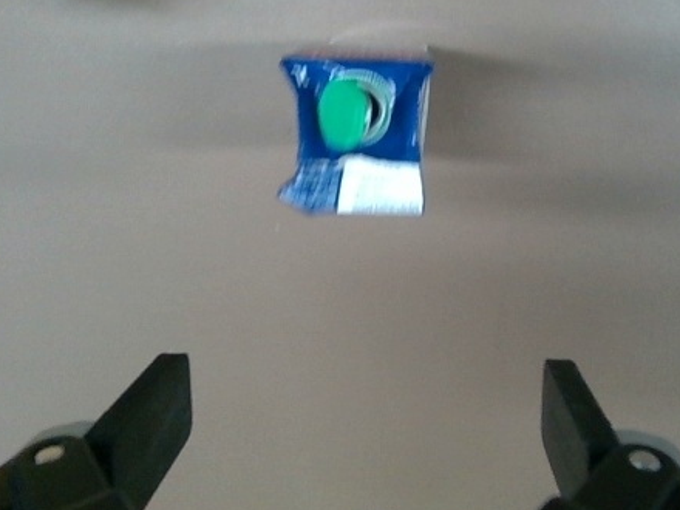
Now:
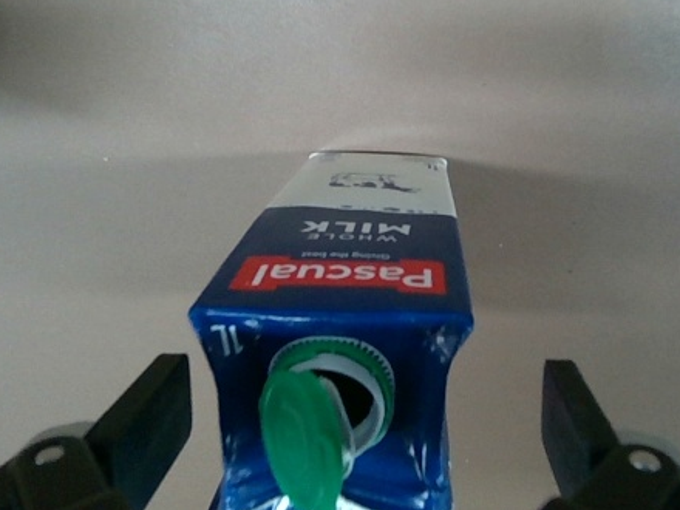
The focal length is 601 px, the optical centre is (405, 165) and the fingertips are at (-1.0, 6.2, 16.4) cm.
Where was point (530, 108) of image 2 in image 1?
[488, 10]
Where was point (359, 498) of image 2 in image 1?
[372, 154]
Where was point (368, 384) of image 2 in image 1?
[380, 99]
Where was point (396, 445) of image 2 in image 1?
[392, 134]
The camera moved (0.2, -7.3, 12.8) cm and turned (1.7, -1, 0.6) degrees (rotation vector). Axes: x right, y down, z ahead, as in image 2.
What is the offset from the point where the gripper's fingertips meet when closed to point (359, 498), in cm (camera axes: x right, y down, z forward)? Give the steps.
Match in image 1: (372, 154)
Lens distortion: small
Corrected for the turn = (372, 154) rotated by (-1.7, 1, -0.6) degrees = (382, 172)
Parallax in y = 172 − 498 = -326 px
Pixels from centre = 172 − 165 = 7 px
Depth = (focal length × move down − pixels from centre × move ahead) ÷ parallax = (601 × (-7.3) − 7 × 12.8) ÷ (-326) = (-4387.3 − 89.6) ÷ (-326) = -4476.9 ÷ (-326) = 13.7 cm
Right of the camera = (x − centre x) × depth ÷ focal length = (359 − 405) × 13.7 ÷ 601 = -1.0 cm
Down from the camera = (y − centre y) × depth ÷ focal length = (498 − 165) × 13.7 ÷ 601 = 7.6 cm
Offset = (right, down, depth) − fingertips = (-1.0, 7.6, 13.7) − (-1.0, 6.2, 16.4) = (0.0, 1.4, -2.7) cm
Would the fingertips close on that exact spot? maybe
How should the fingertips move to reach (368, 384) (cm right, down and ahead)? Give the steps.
Match in image 1: (380, 99)
Lens distortion: small
Corrected for the turn = (380, 99) rotated by (-1.7, 1, -0.6) degrees = (390, 117)
Parallax in y = 117 − 384 = -267 px
Pixels from centre = 117 − 165 = -48 px
Depth = (focal length × move down − pixels from centre × move ahead) ÷ parallax = (601 × (-7.3) − (-48) × 12.8) ÷ (-267) = (-4387.3 − (-614.4)) ÷ (-267) = -3772.9 ÷ (-267) = 14.1 cm
Right of the camera = (x − centre x) × depth ÷ focal length = (368 − 405) × 14.1 ÷ 601 = -0.9 cm
Down from the camera = (y − centre y) × depth ÷ focal length = (384 − 165) × 14.1 ÷ 601 = 5.1 cm
Offset = (right, down, depth) − fingertips = (-0.9, 5.1, 14.1) − (-1.0, 6.2, 16.4) = (0.1, -1.1, -2.3) cm
Would the fingertips close on that exact spot? maybe
